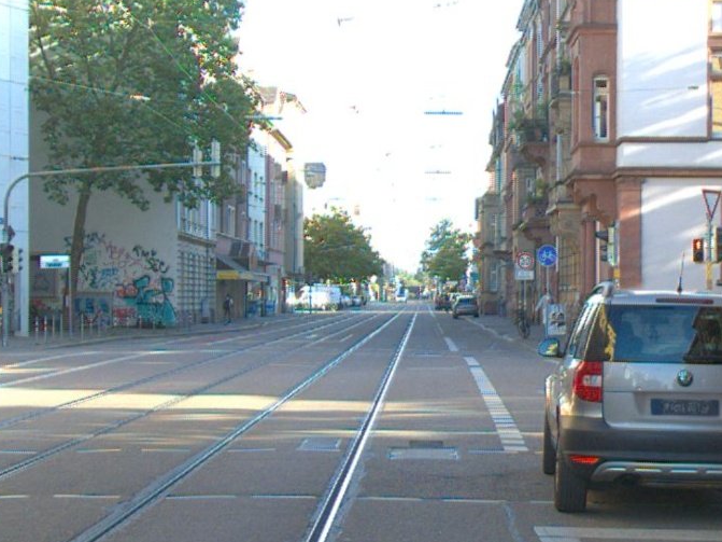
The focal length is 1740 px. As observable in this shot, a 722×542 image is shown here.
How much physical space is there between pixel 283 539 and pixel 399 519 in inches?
52.3

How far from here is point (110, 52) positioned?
245 ft

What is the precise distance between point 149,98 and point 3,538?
64.4 meters

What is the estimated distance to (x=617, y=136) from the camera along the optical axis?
163 feet

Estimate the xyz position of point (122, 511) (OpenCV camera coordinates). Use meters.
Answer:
(-1.79, 1.72, 13.26)

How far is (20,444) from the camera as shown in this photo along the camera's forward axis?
19295 mm

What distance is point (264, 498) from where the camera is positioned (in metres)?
13.7

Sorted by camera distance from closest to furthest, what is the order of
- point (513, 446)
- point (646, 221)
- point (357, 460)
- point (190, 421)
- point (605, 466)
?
1. point (605, 466)
2. point (357, 460)
3. point (513, 446)
4. point (190, 421)
5. point (646, 221)

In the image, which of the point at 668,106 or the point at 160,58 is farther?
the point at 160,58

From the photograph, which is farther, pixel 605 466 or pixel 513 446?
pixel 513 446

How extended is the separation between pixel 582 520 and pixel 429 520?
1124 mm

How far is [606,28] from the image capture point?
4972 centimetres

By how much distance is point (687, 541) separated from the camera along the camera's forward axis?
11.5m

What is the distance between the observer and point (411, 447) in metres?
18.1

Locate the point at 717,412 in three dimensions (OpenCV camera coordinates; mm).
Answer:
(2536, 961, 12218)

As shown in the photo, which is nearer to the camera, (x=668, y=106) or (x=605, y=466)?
(x=605, y=466)

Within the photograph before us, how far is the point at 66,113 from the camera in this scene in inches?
2876

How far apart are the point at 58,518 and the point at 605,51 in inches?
1534

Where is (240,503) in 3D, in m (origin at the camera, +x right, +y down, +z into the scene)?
(-0.92, 1.71, 13.48)

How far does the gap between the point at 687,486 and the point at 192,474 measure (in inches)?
208

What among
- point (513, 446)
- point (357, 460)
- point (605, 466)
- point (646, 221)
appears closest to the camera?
point (605, 466)

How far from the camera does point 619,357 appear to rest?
12.4 m

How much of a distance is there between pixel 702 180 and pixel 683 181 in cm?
51
